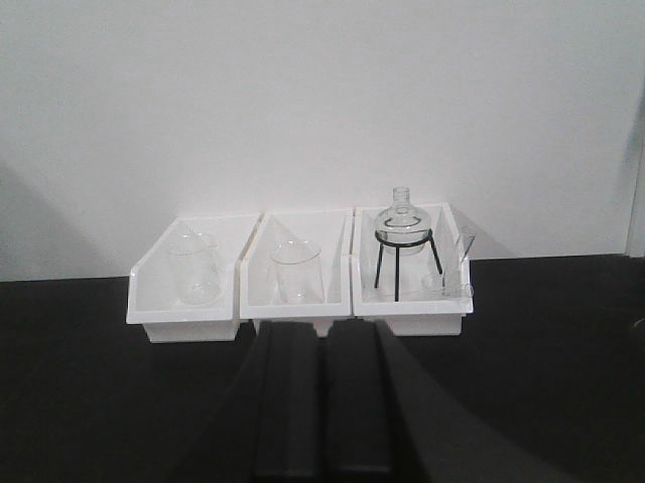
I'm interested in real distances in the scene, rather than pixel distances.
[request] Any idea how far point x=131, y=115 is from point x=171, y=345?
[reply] That's roughly 14.8 in.
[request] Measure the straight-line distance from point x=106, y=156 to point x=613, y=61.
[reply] They're about 31.4 in apart.
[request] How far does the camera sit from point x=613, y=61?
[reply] Roughly 28.0 in.
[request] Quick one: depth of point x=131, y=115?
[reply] 31.9 in or so.
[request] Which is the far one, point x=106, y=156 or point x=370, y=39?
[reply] Point x=106, y=156 is deeper.
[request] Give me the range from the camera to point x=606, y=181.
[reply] About 30.9 in.
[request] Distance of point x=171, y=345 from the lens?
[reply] Roughly 28.7 in.
